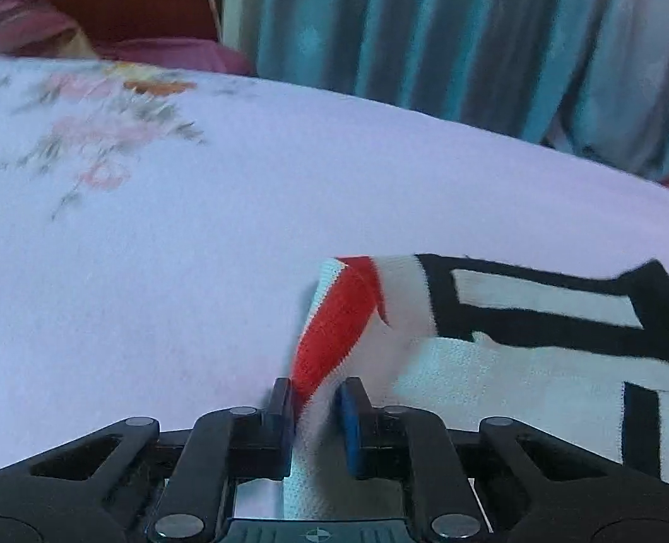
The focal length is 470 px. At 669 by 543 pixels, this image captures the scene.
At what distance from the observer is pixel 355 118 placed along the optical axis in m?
0.327

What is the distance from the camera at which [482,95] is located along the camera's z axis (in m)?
1.256

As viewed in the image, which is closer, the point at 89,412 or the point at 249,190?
the point at 89,412

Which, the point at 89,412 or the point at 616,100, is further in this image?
the point at 616,100

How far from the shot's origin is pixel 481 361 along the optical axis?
0.167 meters

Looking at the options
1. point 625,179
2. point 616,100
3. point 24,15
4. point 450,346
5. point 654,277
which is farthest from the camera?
point 616,100

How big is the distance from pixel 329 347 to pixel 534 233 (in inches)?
6.38

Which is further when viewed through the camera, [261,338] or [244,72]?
[244,72]

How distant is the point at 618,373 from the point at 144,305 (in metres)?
0.200

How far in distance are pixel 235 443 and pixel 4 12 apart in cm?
134.3

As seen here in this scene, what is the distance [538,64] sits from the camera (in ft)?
3.835

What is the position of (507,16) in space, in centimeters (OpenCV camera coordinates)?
(48.1, -70.1, 110.7)

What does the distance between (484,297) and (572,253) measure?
0.286ft

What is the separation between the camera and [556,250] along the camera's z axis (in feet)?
0.791

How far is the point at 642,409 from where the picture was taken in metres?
0.162

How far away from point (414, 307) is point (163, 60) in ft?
4.290

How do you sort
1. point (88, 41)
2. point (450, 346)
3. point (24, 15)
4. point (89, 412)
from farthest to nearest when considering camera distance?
point (88, 41) > point (24, 15) > point (450, 346) > point (89, 412)

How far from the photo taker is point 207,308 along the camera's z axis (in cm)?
17.9

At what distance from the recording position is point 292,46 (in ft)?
4.082

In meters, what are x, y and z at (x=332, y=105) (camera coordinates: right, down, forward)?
(-0.001, -0.124, 0.339)

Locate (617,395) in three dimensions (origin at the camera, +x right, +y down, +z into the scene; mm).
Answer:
(118, 51, 167)

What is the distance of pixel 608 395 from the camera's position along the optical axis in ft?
0.544

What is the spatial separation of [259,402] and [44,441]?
0.074 meters
